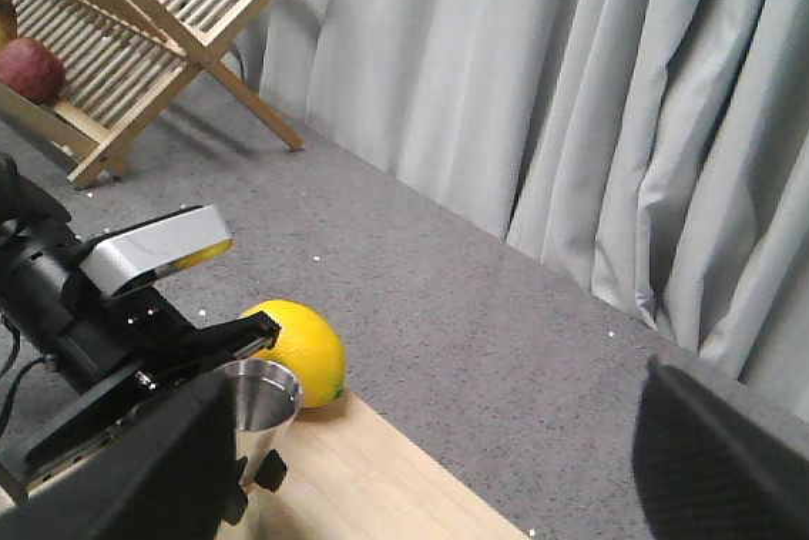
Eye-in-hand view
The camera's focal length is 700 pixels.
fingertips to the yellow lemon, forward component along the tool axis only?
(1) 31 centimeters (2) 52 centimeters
1
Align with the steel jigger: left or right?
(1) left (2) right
1
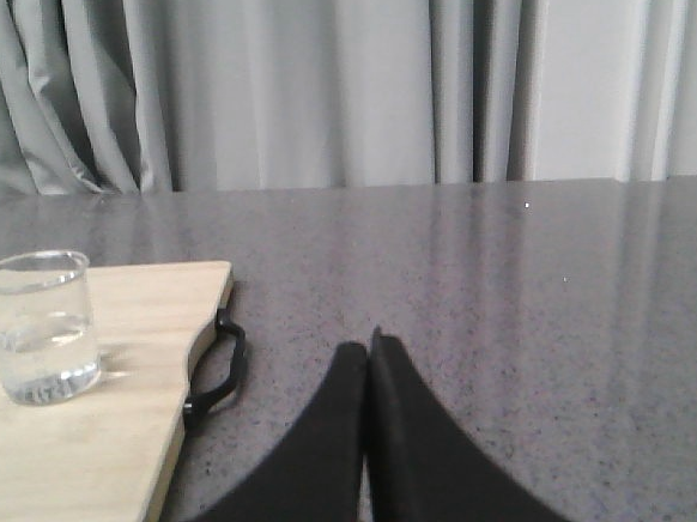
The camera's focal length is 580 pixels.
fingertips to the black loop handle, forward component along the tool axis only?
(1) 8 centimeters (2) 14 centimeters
2
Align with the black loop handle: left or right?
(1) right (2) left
2
